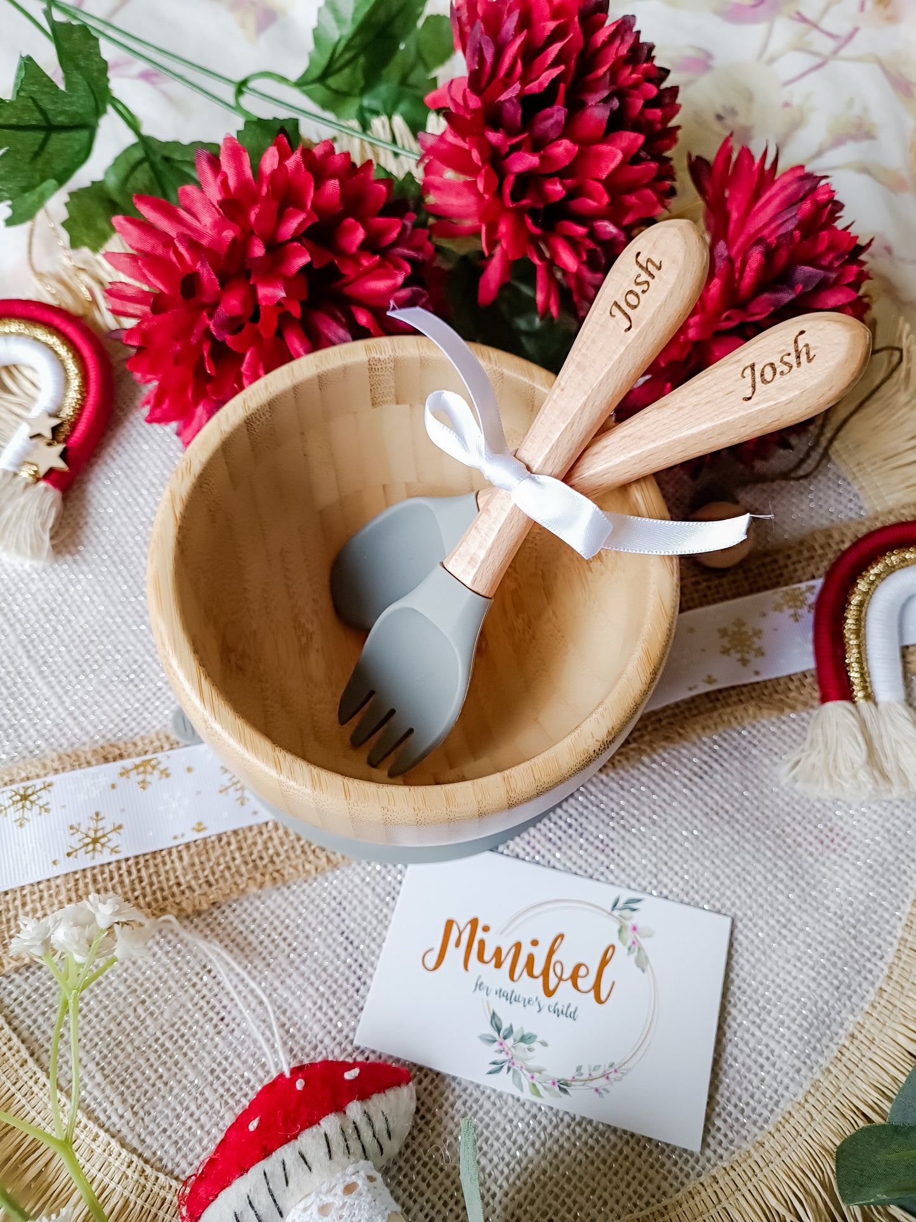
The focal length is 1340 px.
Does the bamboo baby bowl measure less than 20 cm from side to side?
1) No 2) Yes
2
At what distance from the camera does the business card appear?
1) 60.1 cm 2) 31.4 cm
2
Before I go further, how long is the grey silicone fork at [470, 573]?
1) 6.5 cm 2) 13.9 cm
2
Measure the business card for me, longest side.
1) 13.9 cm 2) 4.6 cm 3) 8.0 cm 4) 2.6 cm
3
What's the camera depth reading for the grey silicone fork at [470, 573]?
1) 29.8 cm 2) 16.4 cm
1
